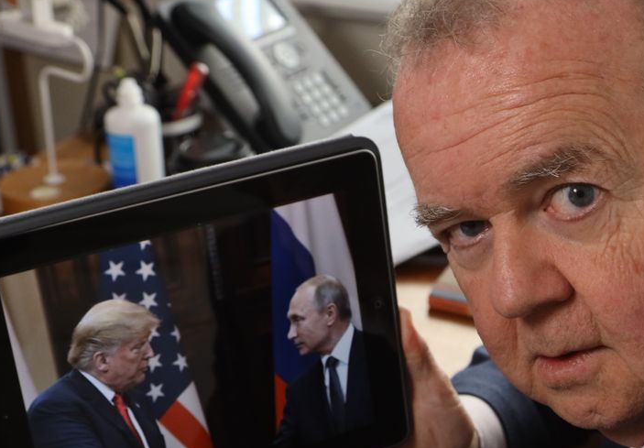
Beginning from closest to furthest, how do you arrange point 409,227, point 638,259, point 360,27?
point 638,259, point 409,227, point 360,27

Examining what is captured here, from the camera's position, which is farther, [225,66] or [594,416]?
[225,66]

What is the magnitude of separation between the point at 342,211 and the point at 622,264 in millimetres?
223

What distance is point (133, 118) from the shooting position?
1463 millimetres

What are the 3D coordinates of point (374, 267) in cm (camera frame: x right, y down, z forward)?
(4, 4, 87)

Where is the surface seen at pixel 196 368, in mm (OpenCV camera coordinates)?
(-96, 111, 828)

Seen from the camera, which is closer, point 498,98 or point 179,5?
point 498,98

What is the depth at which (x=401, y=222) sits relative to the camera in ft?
4.85

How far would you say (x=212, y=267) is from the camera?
2.69ft

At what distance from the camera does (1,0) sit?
232cm

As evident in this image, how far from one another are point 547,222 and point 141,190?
0.95 feet

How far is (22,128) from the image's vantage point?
2.50 meters

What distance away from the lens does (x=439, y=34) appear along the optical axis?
31.1 inches

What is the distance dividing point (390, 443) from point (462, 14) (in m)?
0.38

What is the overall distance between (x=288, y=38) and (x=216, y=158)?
0.31 metres

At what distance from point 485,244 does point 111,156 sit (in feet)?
2.66

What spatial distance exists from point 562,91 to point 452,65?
8cm

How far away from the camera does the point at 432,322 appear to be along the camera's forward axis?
1.32 meters

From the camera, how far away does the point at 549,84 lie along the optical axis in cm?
75

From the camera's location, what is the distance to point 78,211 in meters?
0.75

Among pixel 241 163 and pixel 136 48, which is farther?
pixel 136 48

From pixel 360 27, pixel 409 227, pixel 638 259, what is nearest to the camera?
pixel 638 259

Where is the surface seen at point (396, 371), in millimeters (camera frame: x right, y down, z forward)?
(63, 126, 909)
